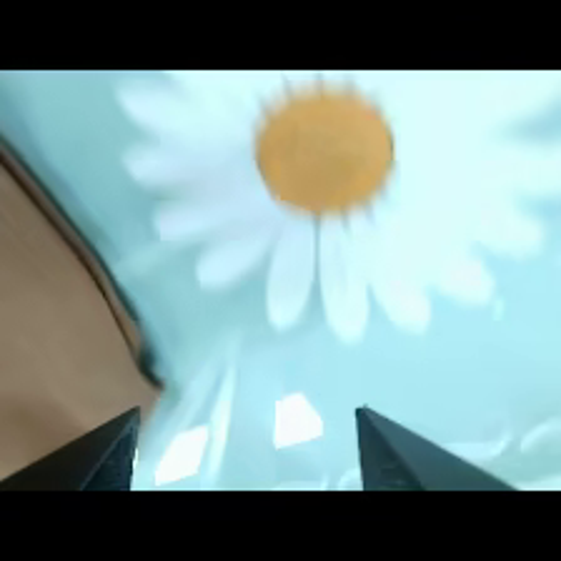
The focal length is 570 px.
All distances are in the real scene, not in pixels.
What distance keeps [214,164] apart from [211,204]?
0.01 meters

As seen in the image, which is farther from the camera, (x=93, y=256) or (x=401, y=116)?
(x=93, y=256)

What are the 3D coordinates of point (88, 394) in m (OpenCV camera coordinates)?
(-0.071, 0.038, 0.262)

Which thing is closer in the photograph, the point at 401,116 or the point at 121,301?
the point at 401,116

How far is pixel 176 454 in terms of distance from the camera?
0.27 meters

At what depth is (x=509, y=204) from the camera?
0.16 metres

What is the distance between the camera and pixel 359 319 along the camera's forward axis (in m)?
0.20

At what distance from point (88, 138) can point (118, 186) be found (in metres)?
0.02

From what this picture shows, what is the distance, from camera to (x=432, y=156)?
160 millimetres

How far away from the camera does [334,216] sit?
17.9 cm

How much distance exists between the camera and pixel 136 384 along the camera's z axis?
249 millimetres

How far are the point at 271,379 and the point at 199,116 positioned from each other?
0.10 meters

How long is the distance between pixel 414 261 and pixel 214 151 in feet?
0.23

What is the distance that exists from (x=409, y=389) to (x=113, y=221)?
0.401 feet

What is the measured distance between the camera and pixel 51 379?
10.39 inches

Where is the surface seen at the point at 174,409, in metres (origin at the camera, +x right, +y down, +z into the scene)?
(-0.030, 0.043, 0.251)

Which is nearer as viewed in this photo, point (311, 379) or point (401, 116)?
point (401, 116)

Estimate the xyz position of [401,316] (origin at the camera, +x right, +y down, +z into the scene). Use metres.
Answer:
(0.053, 0.002, 0.191)

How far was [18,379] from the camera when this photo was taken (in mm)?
270

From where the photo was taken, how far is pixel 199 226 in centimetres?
19.6

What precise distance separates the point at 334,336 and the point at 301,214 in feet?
0.16
